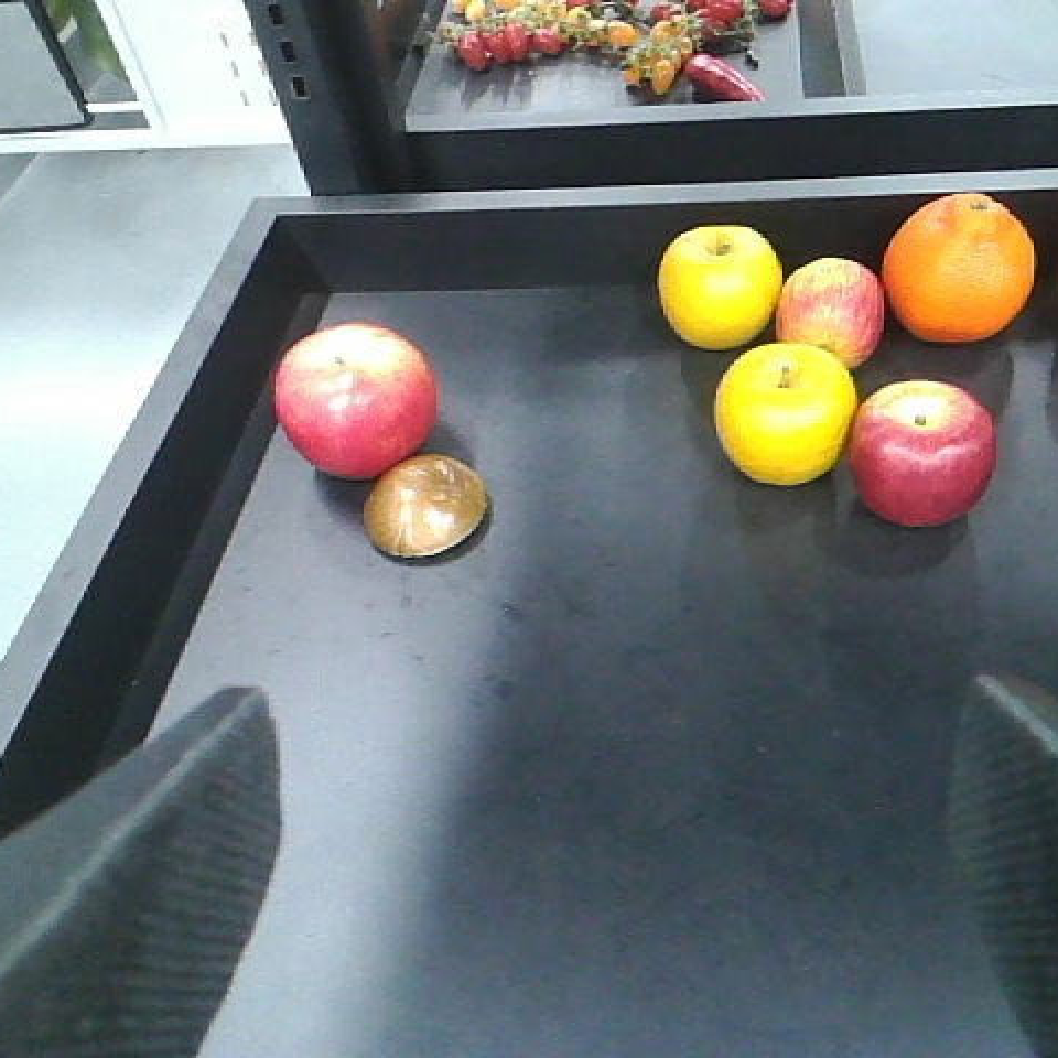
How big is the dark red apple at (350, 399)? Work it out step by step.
Real size ≈ 9.0 cm
Opposite edges: (290, 440), (420, 353)
Apparent size = sqrt((420 - 290)^2 + (440 - 353)^2) = 156 px
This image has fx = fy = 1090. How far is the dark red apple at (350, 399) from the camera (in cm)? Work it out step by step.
Distance = focal length * real size / apparent size = 1090 * 9.0 / 156 = 62.9 cm
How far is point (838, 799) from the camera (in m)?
0.503
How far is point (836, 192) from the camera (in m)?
0.731
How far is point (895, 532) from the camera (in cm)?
61.0
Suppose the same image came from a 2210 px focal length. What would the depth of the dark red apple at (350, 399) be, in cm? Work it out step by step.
Distance = focal length * real size / apparent size = 2210 * 9.0 / 156 = 127.5 cm
